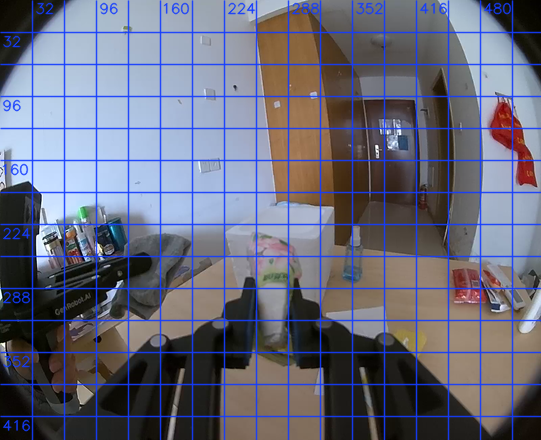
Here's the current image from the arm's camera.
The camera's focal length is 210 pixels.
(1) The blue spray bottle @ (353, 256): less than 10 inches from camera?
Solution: Nope
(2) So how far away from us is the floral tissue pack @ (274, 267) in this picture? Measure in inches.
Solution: About 4.3 inches
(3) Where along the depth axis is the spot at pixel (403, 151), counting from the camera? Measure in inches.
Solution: About 120.1 inches
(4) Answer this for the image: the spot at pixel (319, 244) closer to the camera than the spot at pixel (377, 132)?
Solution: Yep
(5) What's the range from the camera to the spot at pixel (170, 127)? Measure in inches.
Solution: About 39.7 inches
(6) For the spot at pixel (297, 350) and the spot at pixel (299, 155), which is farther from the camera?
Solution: The spot at pixel (299, 155)
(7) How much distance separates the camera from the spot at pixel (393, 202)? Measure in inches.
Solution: About 137.6 inches
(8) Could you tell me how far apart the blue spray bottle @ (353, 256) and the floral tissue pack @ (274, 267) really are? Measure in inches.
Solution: About 14.4 inches
